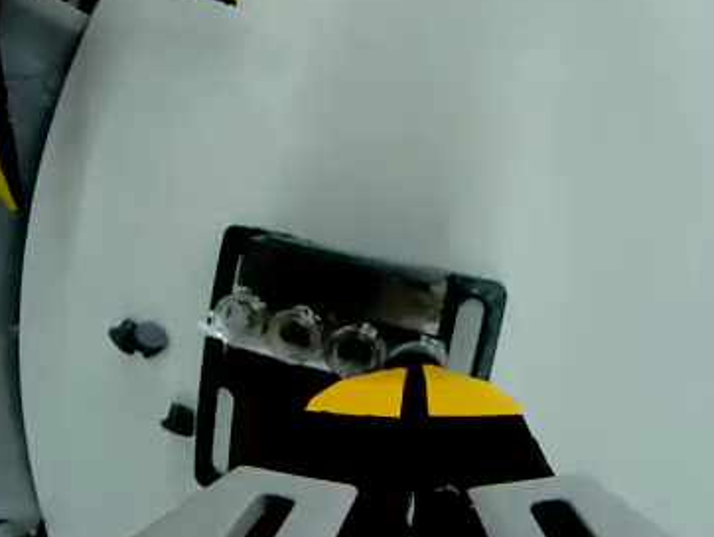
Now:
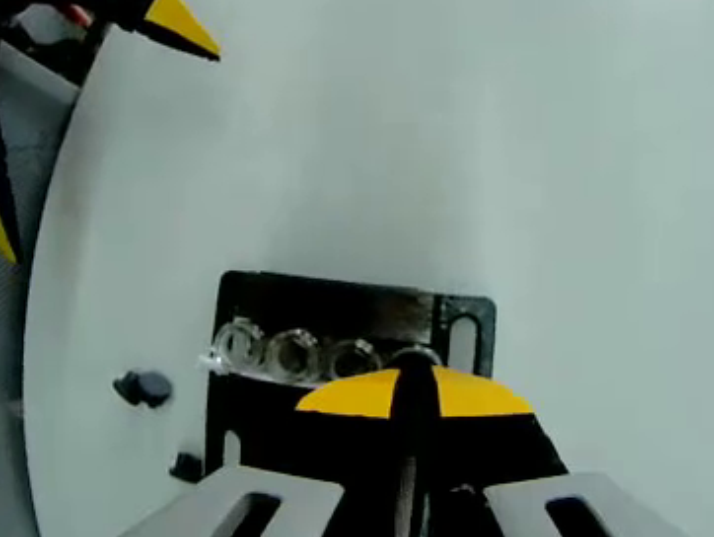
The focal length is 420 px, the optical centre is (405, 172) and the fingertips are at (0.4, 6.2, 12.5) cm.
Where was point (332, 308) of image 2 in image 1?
[336, 287]
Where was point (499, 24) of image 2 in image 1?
out of view
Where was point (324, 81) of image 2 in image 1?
[347, 36]
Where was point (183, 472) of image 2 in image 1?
[175, 424]
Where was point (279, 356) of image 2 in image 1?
[280, 332]
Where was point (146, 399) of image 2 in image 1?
[142, 350]
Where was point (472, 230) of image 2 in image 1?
[489, 210]
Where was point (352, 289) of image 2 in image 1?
[358, 266]
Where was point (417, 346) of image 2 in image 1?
[423, 339]
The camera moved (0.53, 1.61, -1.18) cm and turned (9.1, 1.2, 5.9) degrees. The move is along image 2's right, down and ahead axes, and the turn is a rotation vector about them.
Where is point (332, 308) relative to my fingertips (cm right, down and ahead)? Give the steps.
Same point in image 1: (336, 287)
Lens distortion: small
With the camera's turn undone = (336, 287) rotated by (-9.1, -1.2, -5.9) degrees = (339, 371)
Disparity in y = 371 - 308 = 63 px
Pixels from centre = 371 - 172 = 199 px
Depth = (focal length × move down - pixels from centre × move ahead) / disparity = (420 × 1.61 - 199 × (-1.18)) / 63 = (676.2 - (-234.82)) / 63 = 911.02 / 63 = 14.5 cm
Right of the camera ≈ -2.6 cm
Down from the camera ≈ 4.9 cm
From the fingertips = (right, down, depth) - fingertips = (-2.6, 4.9, 14.5) - (0.4, 6.2, 12.5) = (-3.0, -1.3, 2.0) cm
Would the fingertips close on that exact spot? no
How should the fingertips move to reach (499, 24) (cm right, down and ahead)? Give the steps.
Same point in image 1: out of view, so can't triangulate
Estimated depth ≈ 25.2 cm
Right of the camera ≈ 6.0 cm
Down from the camera ≈ -9.5 cm
From the fingertips = (right, down, depth) - fingertips = (6.0, -9.5, 25.2) - (0.4, 6.2, 12.5) = (5.6, -15.7, 12.7) cm
Would the fingertips close on that exact spot? no
